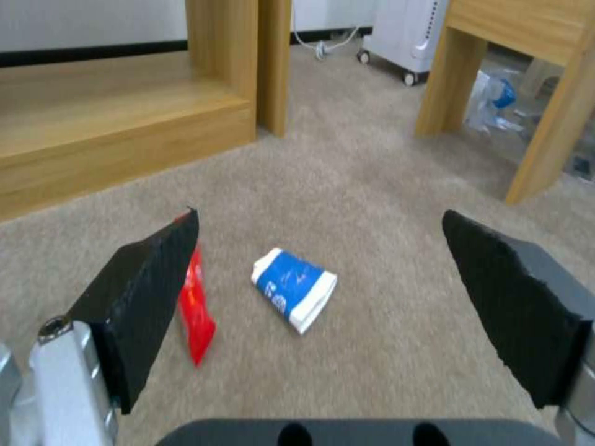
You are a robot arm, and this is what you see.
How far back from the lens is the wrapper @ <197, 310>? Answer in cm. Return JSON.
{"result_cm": 40.8}
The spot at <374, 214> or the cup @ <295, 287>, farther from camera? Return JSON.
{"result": "spot at <374, 214>"}
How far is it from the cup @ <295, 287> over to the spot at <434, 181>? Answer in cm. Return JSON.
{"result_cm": 49.3}
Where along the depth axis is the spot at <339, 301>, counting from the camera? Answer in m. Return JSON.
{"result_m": 0.486}
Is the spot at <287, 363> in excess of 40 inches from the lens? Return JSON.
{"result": false}
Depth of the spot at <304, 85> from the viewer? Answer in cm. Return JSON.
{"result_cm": 113.9}
